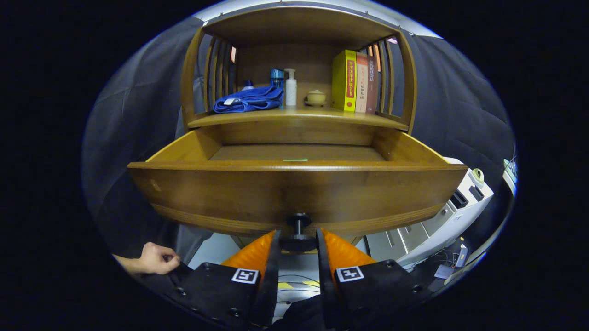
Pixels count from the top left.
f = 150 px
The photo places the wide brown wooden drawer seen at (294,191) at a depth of 133 mm.
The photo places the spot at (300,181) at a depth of 128 mm.
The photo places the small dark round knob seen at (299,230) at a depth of 132 mm.
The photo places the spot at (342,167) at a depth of 121 mm.
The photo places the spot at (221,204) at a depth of 144 mm.
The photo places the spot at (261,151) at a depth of 428 mm.
